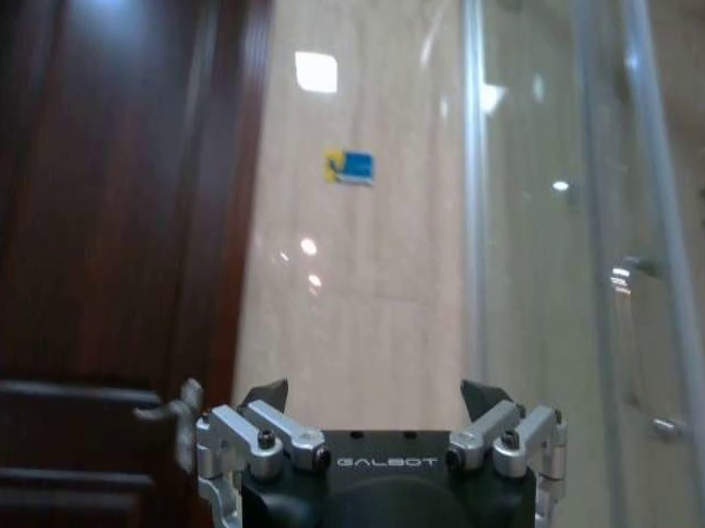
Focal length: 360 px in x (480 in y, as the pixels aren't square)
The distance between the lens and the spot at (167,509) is 78.8 centimetres.
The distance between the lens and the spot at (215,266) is 91.5 centimetres.
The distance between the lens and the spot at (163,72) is 101.2 centimetres.
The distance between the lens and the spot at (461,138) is 95.1 centimetres.
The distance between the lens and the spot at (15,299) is 85.7 centimetres.
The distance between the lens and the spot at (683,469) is 38.1 centimetres.
